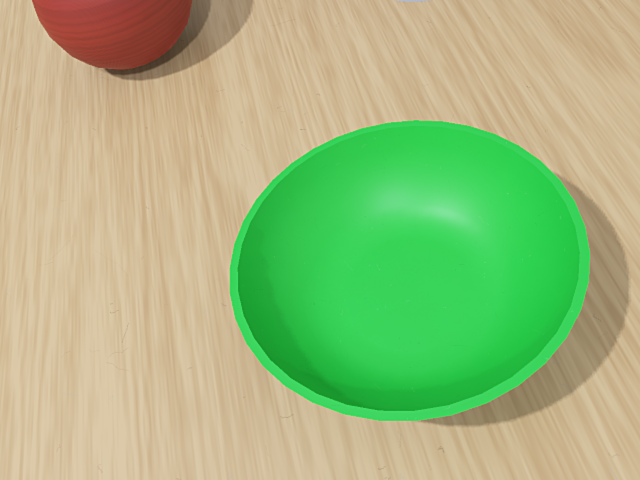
[request] Relative to the camera, is the bowl seen at (409, 270) farther off than pixel (251, 114)? Return a boolean.
[reply] false
[request] Report the depth value at pixel (301, 297).
[reply] 245 millimeters
[request] How far into the scene is pixel (343, 170), counting from the camera?
[reply] 259 millimeters
